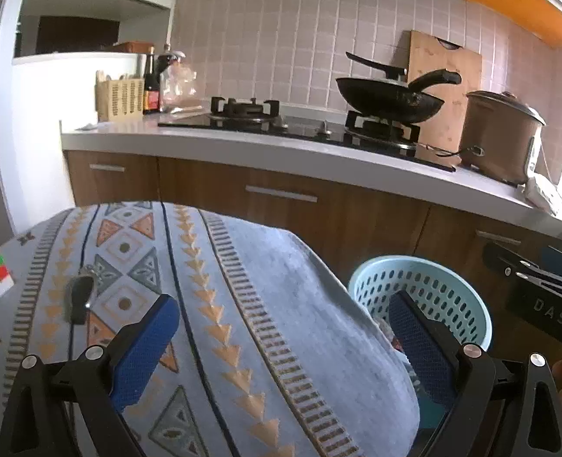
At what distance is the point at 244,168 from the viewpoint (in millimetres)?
516

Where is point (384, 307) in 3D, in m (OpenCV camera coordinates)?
(0.223, 0.172, 0.533)

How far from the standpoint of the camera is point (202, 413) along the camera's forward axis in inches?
6.69

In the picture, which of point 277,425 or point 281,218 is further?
point 281,218

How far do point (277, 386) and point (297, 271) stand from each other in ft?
0.53

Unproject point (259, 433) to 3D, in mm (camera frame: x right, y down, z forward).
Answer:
(-18, 159, 163)

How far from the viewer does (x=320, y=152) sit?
46.1 centimetres

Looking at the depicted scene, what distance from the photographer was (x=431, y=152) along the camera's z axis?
25.48 inches

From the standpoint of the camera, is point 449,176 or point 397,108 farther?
point 397,108

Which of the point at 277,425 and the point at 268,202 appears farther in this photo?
the point at 268,202

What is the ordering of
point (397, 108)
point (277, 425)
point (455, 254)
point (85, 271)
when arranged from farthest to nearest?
point (397, 108), point (455, 254), point (85, 271), point (277, 425)

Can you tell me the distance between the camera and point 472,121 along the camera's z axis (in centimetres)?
58.3

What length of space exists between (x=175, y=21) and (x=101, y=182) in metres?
0.83

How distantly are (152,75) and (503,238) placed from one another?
121.7 centimetres

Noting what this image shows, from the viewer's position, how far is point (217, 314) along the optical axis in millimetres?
264

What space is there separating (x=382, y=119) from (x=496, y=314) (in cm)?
65.4

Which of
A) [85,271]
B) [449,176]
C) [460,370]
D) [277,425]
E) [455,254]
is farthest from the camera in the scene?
[455,254]

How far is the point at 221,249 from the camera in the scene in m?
0.36

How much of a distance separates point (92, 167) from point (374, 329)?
766 millimetres

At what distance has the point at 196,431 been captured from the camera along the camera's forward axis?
0.15 m

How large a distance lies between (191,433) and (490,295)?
719 millimetres

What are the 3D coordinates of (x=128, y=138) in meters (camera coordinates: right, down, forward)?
(-0.359, -0.209, 0.530)

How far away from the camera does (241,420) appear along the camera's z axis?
0.559 ft
